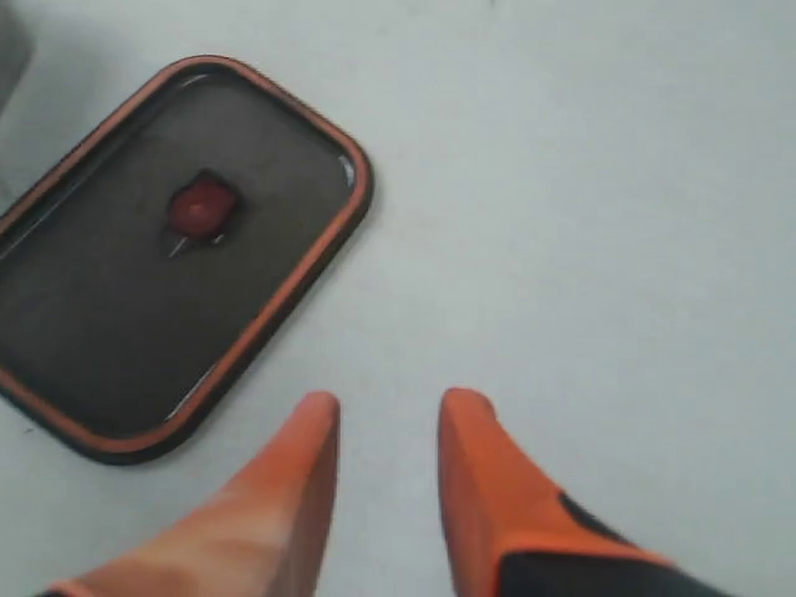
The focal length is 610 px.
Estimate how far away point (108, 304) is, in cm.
32.9
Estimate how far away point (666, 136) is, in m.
0.421
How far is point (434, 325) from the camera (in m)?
0.354
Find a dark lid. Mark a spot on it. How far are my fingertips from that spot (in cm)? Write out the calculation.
Where the fingertips would meet: pixel (393, 434), depth ≈ 12.0 cm
Dark lid: pixel (137, 323), depth ≈ 32.7 cm
Ahead = object depth - fingertip depth = 32.7 - 12.0 = 20.7 cm
Right of the fingertips ≈ -13.7 cm
Down from the fingertips ≈ -0.4 cm
Total distance = √(ahead² + right² + down²) = √(20.7² + (-13.7)² + (-0.4)²) = 24.8 cm
